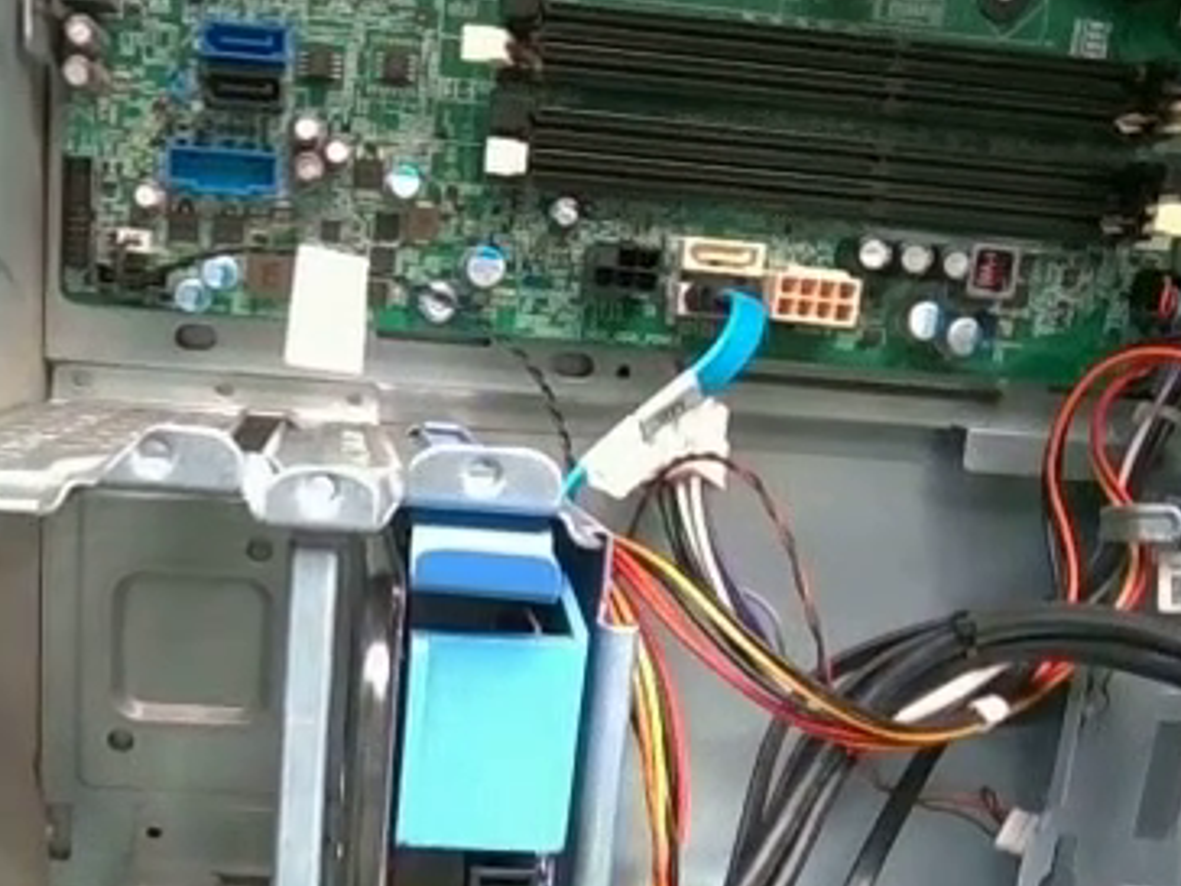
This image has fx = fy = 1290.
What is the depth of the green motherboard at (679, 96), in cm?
27.3
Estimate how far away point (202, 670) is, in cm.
31.1
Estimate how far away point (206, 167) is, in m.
0.267
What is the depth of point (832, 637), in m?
0.320
